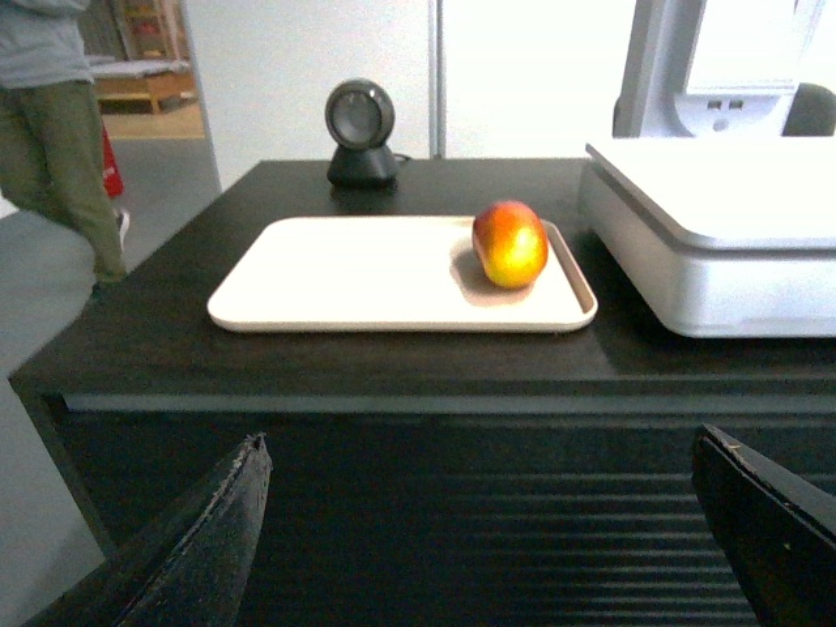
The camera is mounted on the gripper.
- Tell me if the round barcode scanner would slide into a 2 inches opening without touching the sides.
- No
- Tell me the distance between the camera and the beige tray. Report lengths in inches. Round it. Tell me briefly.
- Its depth is about 18 inches.
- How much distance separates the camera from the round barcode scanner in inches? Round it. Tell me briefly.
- Roughly 27 inches from the viewpoint.
